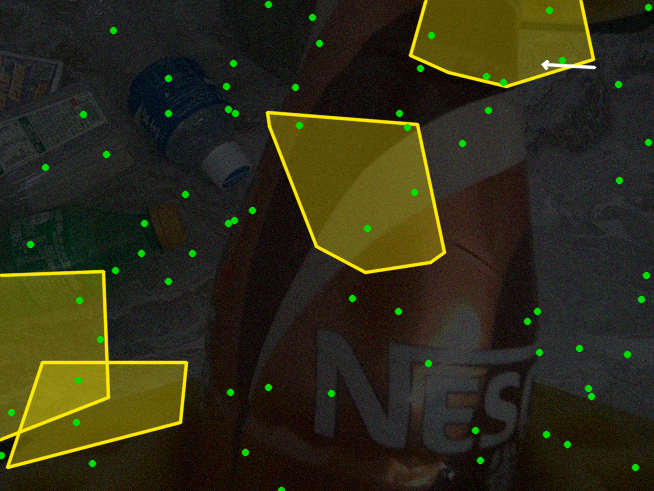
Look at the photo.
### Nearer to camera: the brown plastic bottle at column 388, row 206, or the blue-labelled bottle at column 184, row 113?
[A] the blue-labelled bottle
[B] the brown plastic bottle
[B] the brown plastic bottle

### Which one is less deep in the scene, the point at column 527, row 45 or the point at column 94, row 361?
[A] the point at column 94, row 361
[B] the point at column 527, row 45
[A] the point at column 94, row 361

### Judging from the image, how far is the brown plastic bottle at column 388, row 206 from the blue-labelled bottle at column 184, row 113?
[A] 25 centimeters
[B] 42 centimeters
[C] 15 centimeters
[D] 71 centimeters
[A] 25 centimeters

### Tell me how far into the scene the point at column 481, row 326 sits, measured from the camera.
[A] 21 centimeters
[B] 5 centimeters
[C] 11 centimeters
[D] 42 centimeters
[B] 5 centimeters

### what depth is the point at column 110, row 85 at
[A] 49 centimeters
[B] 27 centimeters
[B] 27 centimeters

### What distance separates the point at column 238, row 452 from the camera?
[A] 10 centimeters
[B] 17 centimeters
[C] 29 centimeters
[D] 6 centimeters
[D] 6 centimeters

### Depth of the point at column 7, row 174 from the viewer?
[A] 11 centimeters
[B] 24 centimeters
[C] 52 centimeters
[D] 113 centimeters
[B] 24 centimeters

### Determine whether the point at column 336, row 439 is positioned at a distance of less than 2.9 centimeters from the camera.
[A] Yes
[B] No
[B] No

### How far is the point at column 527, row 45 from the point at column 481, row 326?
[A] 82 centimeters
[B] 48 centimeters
[B] 48 centimeters

